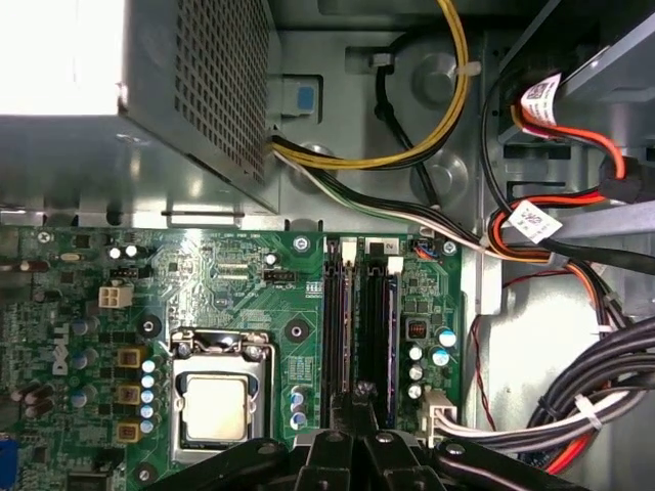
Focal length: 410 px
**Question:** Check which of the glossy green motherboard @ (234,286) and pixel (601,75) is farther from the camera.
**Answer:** the glossy green motherboard @ (234,286)

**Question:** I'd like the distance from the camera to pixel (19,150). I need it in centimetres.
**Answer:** 8.6cm

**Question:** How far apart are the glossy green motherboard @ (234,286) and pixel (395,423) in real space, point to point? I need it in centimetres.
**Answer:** 9.9cm

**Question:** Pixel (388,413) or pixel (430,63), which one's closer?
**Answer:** pixel (388,413)

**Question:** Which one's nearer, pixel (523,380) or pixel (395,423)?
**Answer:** pixel (395,423)

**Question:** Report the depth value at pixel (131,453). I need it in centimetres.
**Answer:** 20.3cm

